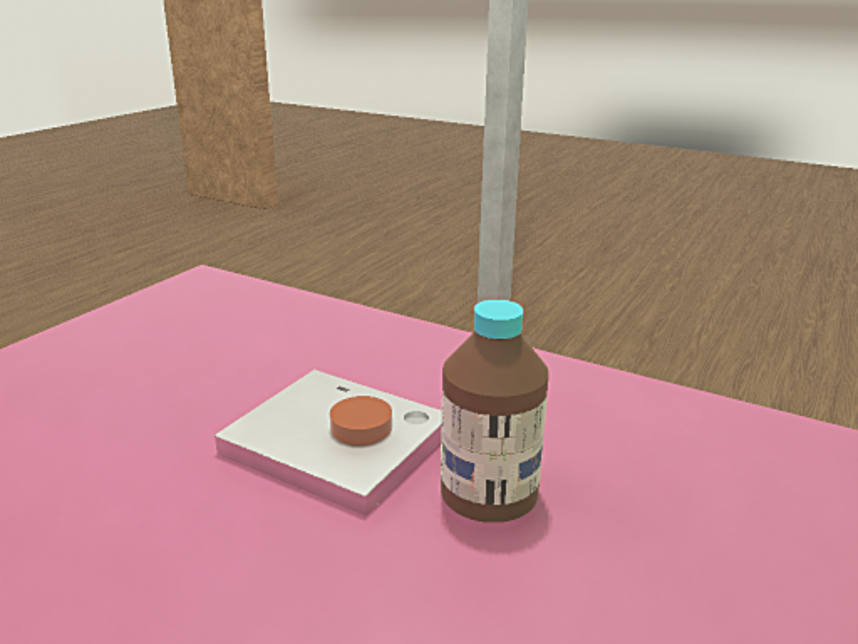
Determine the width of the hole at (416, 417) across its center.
~0.020 m
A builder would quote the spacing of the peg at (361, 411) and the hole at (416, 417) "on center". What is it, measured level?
~0.043 m
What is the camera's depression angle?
~25°
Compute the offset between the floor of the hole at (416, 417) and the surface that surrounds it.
~0.005 m
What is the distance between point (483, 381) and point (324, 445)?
~0.149 m
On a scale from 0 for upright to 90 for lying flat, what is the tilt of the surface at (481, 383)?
~38°
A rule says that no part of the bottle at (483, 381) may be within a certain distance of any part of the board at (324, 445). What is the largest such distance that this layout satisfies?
~0.024 m
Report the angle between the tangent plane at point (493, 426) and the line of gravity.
~0°
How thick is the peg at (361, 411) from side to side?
~0.047 m
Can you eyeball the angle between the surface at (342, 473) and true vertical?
~90°
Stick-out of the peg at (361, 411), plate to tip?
~0.014 m
